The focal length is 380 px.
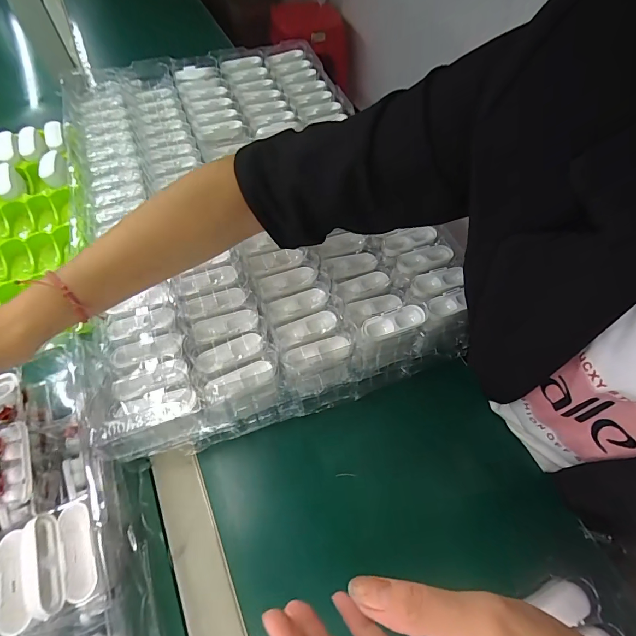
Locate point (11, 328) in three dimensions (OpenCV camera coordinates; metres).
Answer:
(-0.208, 0.007, 0.255)

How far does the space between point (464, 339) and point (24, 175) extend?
0.651 meters

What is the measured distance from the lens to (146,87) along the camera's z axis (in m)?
0.610

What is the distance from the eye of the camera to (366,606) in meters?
0.180

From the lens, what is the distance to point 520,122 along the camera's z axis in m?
0.202

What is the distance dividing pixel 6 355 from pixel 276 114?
0.477 meters

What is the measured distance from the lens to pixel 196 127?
0.534 metres

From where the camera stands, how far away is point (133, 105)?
565 mm

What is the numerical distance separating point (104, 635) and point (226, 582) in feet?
0.305

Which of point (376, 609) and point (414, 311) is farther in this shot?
point (414, 311)

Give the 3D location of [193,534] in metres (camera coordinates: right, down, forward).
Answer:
(-0.112, 0.194, 0.338)

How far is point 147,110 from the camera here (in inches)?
22.72

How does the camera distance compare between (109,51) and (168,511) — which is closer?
(168,511)

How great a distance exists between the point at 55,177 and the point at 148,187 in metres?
0.175

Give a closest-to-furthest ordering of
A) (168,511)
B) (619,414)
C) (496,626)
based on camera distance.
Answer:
(496,626) < (619,414) < (168,511)

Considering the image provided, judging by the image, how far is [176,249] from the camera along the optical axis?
31.1cm

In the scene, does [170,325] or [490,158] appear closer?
[490,158]

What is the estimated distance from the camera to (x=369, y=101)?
200.5 centimetres

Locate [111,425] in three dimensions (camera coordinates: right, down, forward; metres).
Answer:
(-0.155, 0.081, 0.283)

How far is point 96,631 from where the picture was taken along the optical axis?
0.936 feet

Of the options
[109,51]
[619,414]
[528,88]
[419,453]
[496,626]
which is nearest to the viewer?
[496,626]

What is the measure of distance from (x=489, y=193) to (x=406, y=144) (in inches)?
2.55

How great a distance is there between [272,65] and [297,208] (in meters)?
0.463
